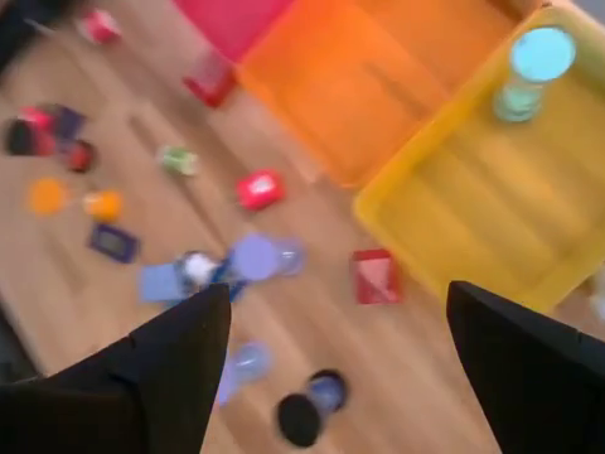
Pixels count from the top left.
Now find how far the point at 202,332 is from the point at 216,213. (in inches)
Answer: Looks like 17.0 in.
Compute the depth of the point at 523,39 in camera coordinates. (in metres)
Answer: Roughly 0.323 m from the viewpoint.
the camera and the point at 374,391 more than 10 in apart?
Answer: Yep
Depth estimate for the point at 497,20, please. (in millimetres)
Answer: I'd estimate 422 mm.
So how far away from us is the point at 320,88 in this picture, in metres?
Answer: Its depth is about 0.476 m.
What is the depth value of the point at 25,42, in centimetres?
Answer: Somewhere near 61.2 cm.
